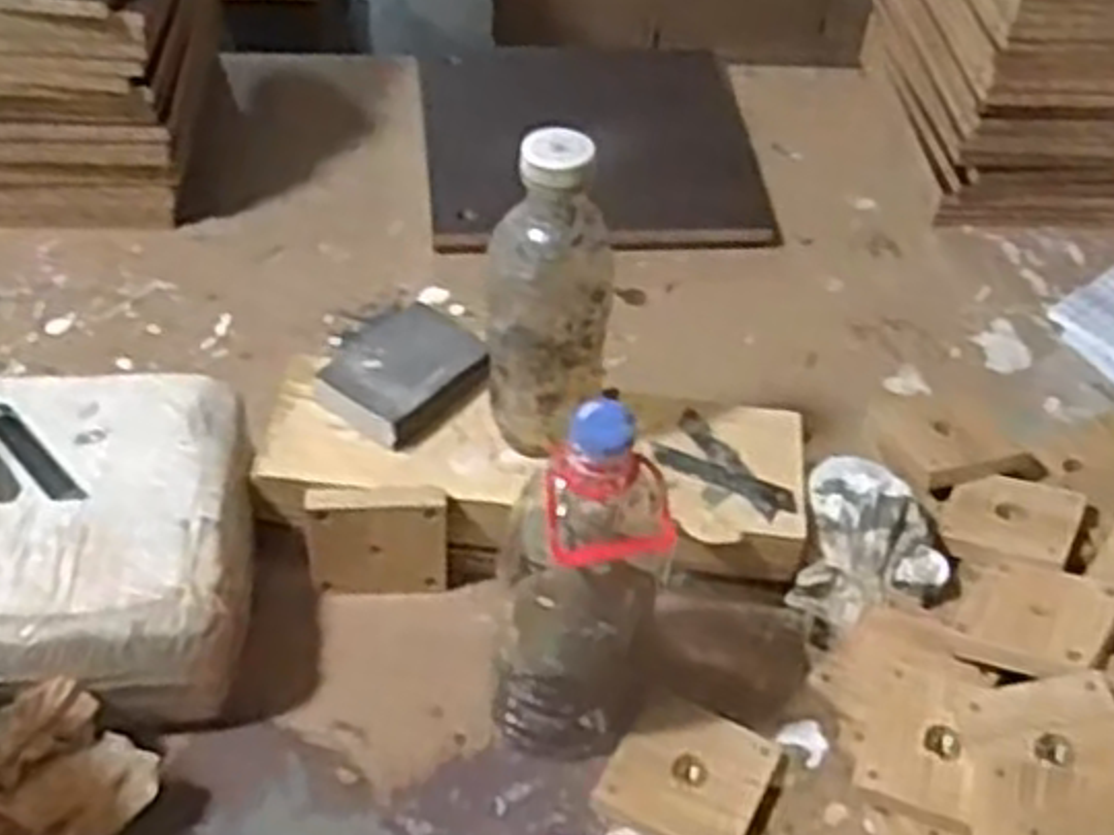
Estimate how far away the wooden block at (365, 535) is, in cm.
81.4
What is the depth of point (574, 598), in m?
0.663
